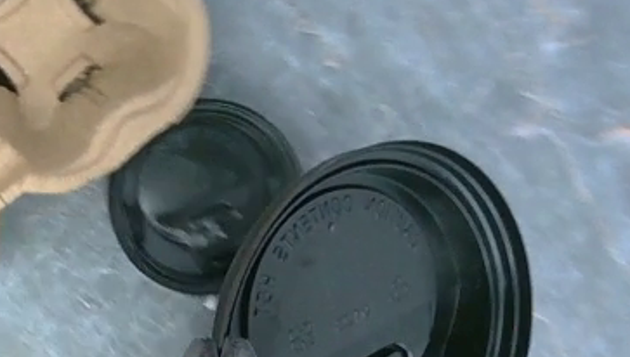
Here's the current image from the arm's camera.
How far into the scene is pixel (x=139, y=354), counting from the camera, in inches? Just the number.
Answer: 15.1
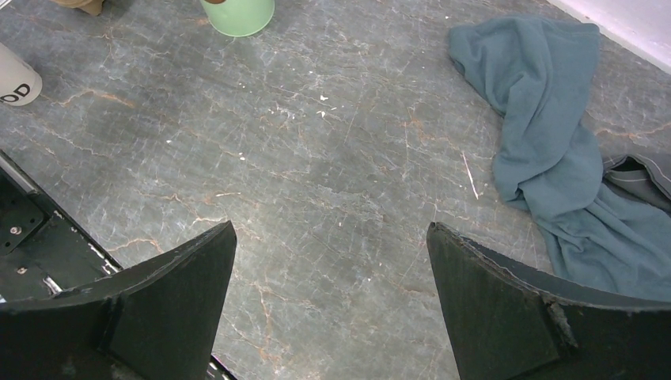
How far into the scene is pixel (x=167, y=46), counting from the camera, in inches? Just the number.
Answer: 20.4
